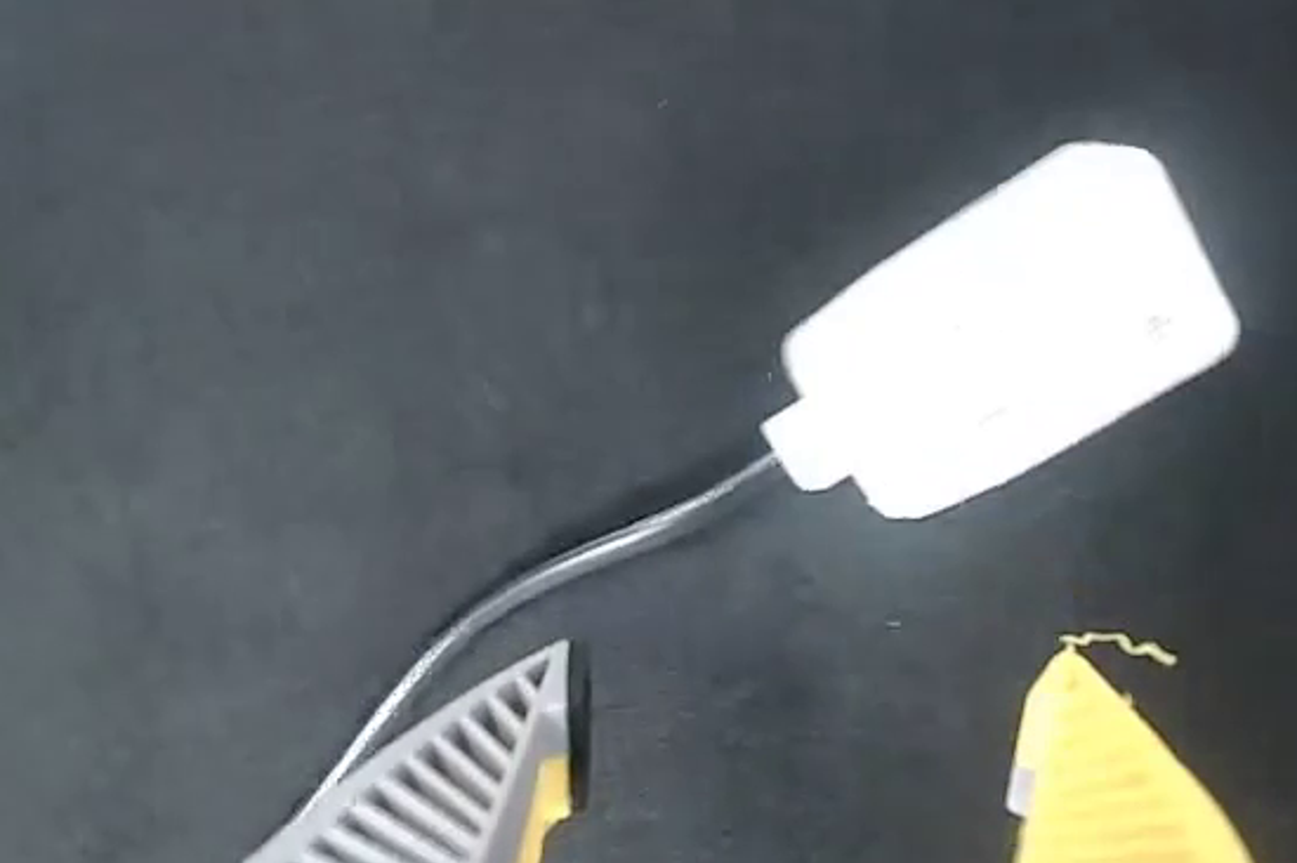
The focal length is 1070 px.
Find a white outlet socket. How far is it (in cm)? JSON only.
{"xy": [998, 336], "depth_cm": 13.2}
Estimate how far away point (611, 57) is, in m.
0.140
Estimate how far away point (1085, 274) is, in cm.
12.8
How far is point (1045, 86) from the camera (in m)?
0.140
